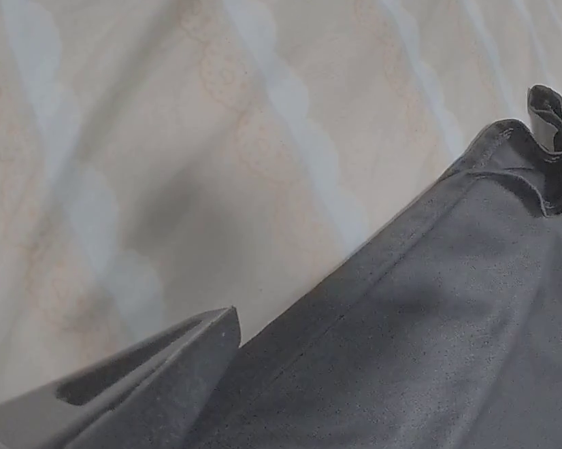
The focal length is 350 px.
is the spot at x=287, y=341 behind the spot at x=454, y=91 depth-wise
Yes or no?
Answer: No
Distance of the spot at x=316, y=382 from the lens? I need it in mm.
Answer: 128
Which sits further from the lens, the spot at x=326, y=12 or the spot at x=122, y=191?
Answer: spot at x=326, y=12
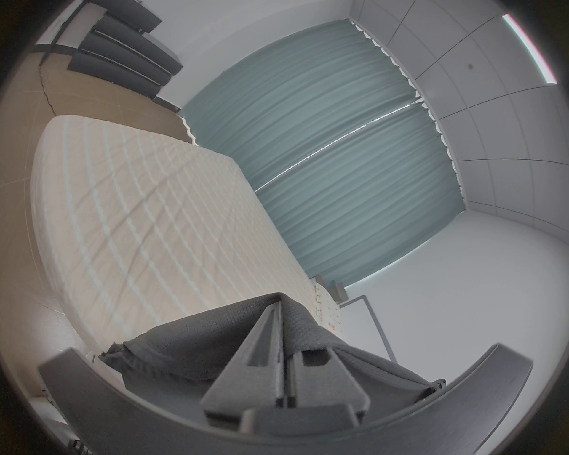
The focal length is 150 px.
Distance of the spot at x=386, y=156 from the lens? I need it in mm.
Answer: 1479
Which sits further from the lens, the spot at x=216, y=122 or the spot at x=218, y=167?
Answer: spot at x=216, y=122
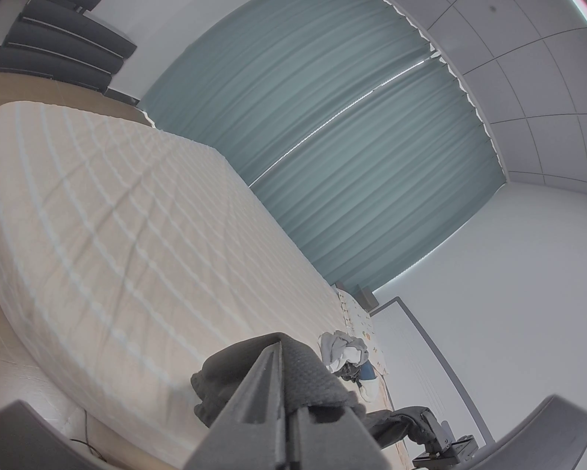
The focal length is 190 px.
Distance of the spot at x=343, y=188 from the lens? I need it in mm.
Answer: 1762
Which sits further from the lens, the spot at x=157, y=152 or the spot at x=156, y=246?
Answer: spot at x=157, y=152
